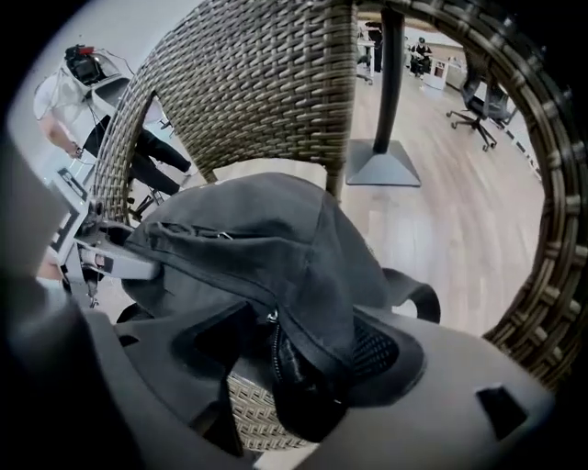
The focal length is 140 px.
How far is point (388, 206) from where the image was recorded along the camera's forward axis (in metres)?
0.547

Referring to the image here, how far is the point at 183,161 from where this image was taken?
3.129 feet

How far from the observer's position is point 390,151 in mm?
636

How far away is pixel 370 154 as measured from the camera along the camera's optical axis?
0.654 m

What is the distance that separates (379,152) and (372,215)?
40.7cm

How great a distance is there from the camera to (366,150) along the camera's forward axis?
67.6 cm

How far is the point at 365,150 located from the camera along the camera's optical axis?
2.225 ft

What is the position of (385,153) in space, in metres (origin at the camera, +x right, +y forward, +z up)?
(0.497, 0.628, 0.465)

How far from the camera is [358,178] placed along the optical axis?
625 millimetres

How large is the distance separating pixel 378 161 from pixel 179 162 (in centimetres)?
153.3

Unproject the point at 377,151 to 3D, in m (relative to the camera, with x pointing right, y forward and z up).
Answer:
(0.449, 0.636, 0.479)

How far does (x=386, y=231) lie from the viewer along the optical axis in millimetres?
512

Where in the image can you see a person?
[68,105]
